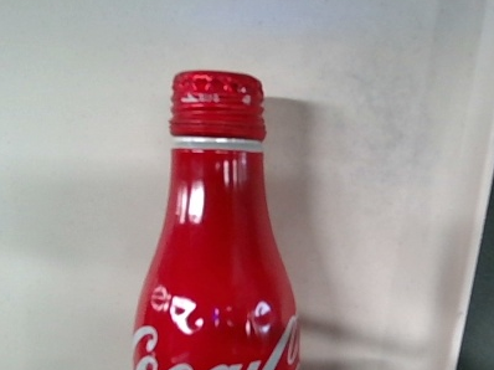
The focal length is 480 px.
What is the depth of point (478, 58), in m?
0.162
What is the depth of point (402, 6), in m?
0.164
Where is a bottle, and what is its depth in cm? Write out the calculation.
Pixel: (215, 330)
Endpoints: (139, 301), (293, 301)
Apparent span = 293 − 139 = 154 px
True span ≈ 4.6 cm
Depth = focal length × true span / apparent span = 480 × 4.6 / 154 = 14.3 cm
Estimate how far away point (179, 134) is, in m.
0.138
